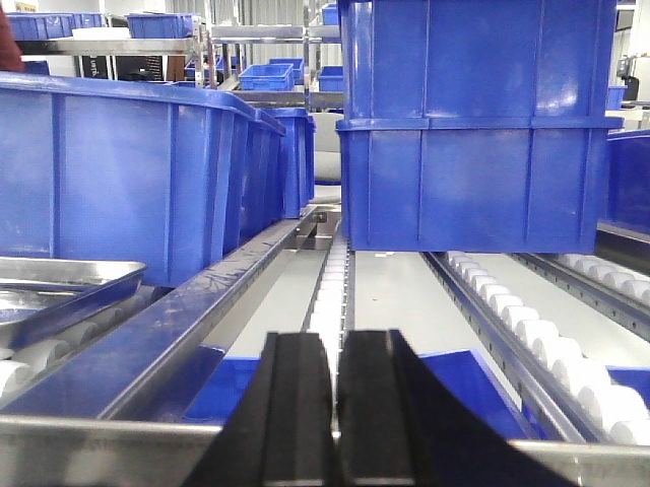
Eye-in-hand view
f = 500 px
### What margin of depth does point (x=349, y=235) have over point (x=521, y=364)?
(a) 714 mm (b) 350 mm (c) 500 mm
b

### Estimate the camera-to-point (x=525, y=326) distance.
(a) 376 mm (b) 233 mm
a

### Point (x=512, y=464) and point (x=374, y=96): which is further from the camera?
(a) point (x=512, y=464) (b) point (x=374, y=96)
b

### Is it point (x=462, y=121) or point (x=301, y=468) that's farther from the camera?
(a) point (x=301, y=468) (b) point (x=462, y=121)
b

